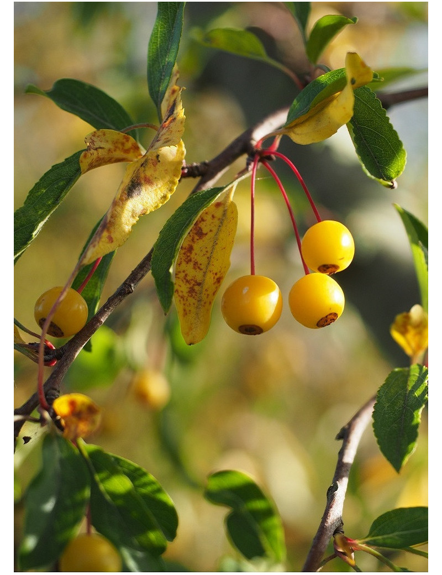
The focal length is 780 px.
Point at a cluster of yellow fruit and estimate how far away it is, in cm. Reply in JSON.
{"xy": [306, 292], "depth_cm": 13.9}
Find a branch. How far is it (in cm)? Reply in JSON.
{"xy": [338, 486], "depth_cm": 13.7}
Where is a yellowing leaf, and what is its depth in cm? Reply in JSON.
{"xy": [143, 184], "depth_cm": 13.2}
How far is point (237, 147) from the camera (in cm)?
15.7
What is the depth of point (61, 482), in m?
0.126
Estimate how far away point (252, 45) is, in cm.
19.4
